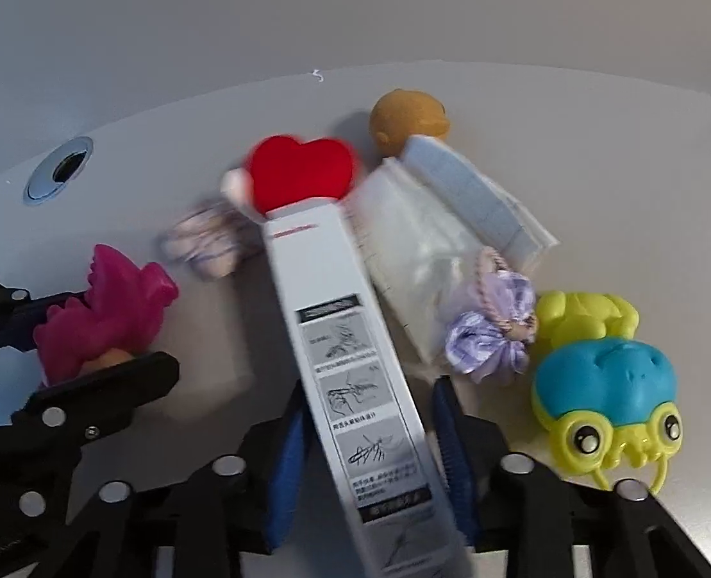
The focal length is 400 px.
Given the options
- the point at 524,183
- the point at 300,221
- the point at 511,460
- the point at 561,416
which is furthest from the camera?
the point at 524,183

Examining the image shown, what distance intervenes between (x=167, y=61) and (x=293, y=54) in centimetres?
8.5

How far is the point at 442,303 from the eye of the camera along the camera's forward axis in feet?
0.43

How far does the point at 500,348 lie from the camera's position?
0.12 m

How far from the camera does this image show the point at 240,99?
0.797 ft

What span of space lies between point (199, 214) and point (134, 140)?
12.3cm

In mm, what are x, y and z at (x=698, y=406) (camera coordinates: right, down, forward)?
(153, 53, 120)

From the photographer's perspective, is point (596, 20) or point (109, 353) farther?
point (596, 20)

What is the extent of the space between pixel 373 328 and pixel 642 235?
163 millimetres

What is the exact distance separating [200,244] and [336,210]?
0.07 meters

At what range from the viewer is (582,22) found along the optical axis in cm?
20.3

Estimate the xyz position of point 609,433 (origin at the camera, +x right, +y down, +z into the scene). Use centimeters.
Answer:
(7.8, 4.5, 9.8)

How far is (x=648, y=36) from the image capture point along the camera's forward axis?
203 millimetres

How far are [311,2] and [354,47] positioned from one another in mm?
44

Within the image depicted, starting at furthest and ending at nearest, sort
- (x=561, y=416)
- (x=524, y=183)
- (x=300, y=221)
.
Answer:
(x=524, y=183)
(x=300, y=221)
(x=561, y=416)

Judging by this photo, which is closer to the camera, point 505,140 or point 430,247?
point 430,247

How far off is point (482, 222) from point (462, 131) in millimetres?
93

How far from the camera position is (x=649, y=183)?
0.19 meters

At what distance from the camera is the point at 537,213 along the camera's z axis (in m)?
0.18

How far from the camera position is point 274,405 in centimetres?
13.9

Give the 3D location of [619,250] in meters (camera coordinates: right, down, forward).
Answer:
(0.131, -0.020, 0.164)

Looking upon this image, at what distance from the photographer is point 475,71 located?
245 mm
